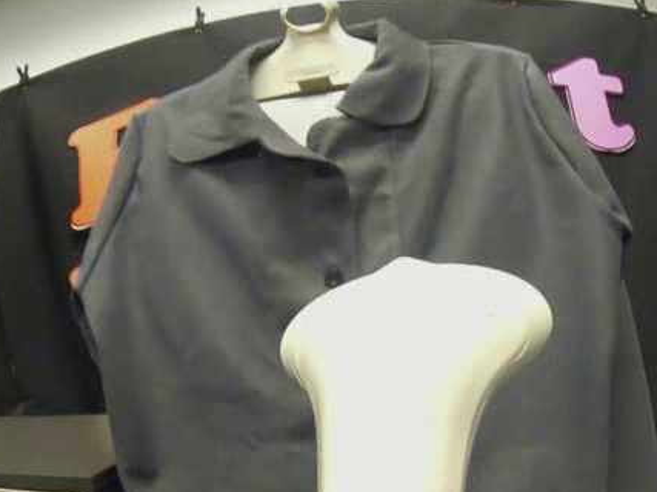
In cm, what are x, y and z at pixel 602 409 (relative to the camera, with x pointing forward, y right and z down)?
(30.0, 19.4, 12.5)

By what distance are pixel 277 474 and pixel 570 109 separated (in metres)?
1.128

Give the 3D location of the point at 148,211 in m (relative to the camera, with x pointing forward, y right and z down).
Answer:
(0.436, -0.161, -0.042)

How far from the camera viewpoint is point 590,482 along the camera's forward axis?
292 millimetres

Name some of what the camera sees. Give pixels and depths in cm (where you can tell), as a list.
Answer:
- pale hanger (310, 53)
- shirt (242, 363): 38.3 cm

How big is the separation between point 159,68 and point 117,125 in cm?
21.4

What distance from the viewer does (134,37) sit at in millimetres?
1371

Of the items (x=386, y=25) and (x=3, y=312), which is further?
(x=3, y=312)

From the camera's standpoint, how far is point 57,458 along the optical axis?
0.426m

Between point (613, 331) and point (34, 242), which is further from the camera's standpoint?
point (34, 242)

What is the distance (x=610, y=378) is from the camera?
11.98 inches

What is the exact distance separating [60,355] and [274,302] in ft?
3.507

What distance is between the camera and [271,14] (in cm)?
127.8

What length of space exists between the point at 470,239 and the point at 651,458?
0.842 feet

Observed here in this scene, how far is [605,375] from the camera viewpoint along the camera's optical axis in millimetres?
303

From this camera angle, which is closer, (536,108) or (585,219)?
(585,219)

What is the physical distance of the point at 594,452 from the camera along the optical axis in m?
0.295

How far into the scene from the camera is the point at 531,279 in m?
0.356
